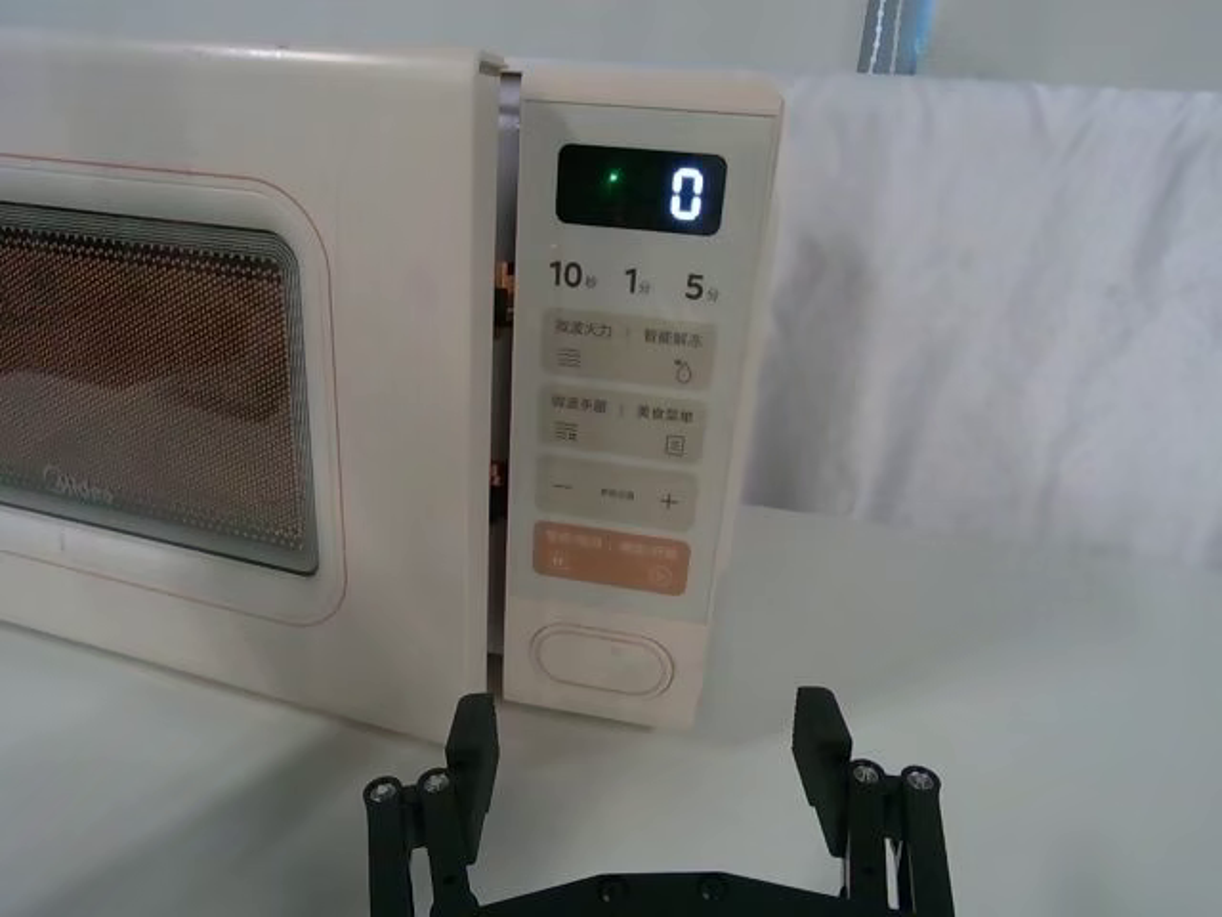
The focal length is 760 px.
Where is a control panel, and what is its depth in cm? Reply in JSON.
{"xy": [642, 289], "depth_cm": 24.1}
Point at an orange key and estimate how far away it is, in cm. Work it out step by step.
Pixel: (611, 558)
Edge pixels: (534, 546), (687, 569)
Apparent span = sqrt((687 - 534)**2 + (569 - 546)**2) = 155 px
Physical span ~ 5.7 cm
Depth = focal length * physical span / apparent span = 760 * 5.7 / 155 = 27.9 cm
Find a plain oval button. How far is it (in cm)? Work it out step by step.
Pixel: (606, 663)
Edge pixels: (532, 648), (673, 671)
Apparent span = sqrt((673 - 532)**2 + (671 - 648)**2) = 143 px
Physical span ~ 5.6 cm
Depth = focal length * physical span / apparent span = 760 * 5.6 / 143 = 29.8 cm
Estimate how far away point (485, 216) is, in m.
0.220
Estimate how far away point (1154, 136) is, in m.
0.494
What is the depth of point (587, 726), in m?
0.321
